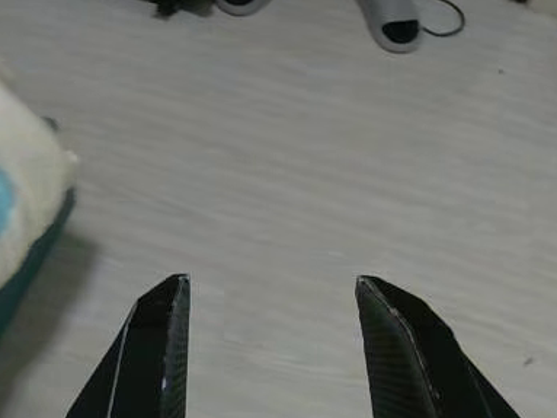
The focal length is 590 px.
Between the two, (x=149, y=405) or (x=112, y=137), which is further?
(x=112, y=137)

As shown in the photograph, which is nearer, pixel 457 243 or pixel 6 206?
pixel 6 206

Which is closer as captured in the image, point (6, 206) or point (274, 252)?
point (6, 206)

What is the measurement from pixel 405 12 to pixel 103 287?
862mm

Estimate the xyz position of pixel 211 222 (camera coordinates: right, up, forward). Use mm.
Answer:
(-110, -22, 964)

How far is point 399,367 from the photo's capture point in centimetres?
8.9

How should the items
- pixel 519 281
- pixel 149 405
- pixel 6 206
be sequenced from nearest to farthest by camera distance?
pixel 149 405, pixel 6 206, pixel 519 281

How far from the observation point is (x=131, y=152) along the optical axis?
1.031 meters

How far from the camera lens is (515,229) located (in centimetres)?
105.9

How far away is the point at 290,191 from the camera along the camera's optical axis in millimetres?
1028

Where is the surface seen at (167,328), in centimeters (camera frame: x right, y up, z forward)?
(-1.7, -1.8, 8.9)

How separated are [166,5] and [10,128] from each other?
778 mm

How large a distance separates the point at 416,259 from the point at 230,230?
1.000ft

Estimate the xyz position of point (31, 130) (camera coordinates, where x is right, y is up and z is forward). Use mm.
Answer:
(-241, 76, 561)

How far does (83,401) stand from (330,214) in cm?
94.1

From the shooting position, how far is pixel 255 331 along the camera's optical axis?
862mm

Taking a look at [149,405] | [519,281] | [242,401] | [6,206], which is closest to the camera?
[149,405]

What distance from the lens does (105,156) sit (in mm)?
1015

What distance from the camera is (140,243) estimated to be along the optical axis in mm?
919

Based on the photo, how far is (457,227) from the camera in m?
1.039

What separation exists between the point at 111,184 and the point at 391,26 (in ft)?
2.300

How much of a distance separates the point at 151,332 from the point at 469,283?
95.0 centimetres

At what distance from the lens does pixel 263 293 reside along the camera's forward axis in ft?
2.957
